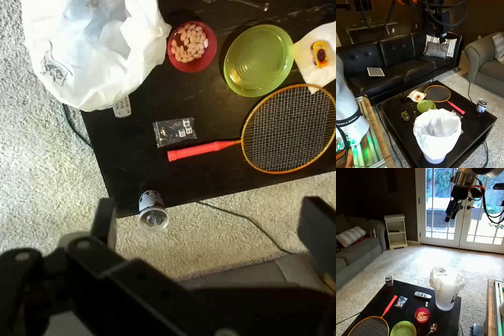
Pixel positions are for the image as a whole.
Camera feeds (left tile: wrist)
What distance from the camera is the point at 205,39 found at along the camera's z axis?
868mm

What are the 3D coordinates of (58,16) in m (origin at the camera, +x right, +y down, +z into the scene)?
(-0.203, -0.282, 0.624)

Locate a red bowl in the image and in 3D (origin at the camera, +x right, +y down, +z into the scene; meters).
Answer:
(191, 47), at (0.058, -0.306, 0.872)

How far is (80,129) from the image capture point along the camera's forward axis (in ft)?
4.45

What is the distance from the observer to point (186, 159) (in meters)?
1.06

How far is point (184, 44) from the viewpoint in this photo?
86.6cm

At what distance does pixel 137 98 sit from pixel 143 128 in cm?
9.2

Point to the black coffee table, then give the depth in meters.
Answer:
(133, 154), 1.026 meters

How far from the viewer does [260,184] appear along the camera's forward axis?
3.810 ft

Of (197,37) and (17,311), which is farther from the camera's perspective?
(197,37)

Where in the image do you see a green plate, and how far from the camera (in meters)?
(258,61), 0.925 meters

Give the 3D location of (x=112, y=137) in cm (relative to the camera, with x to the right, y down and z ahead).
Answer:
(-16.3, -8.7, 98.5)

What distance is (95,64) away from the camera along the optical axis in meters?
0.63

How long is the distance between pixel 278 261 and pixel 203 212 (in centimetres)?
56.8

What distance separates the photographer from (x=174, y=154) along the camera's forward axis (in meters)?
1.04

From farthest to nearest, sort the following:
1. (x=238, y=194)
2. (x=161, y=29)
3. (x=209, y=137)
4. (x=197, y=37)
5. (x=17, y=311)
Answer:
(x=238, y=194) → (x=209, y=137) → (x=197, y=37) → (x=161, y=29) → (x=17, y=311)

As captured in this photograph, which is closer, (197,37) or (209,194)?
(197,37)

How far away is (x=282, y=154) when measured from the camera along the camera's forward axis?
3.625 feet

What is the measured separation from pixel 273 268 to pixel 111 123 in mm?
1334

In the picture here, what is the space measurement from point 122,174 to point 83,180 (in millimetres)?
492

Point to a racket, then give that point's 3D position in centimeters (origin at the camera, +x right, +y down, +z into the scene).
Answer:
(289, 128), at (36.3, -11.8, 105.6)

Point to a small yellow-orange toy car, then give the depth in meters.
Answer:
(319, 54), 0.936 meters
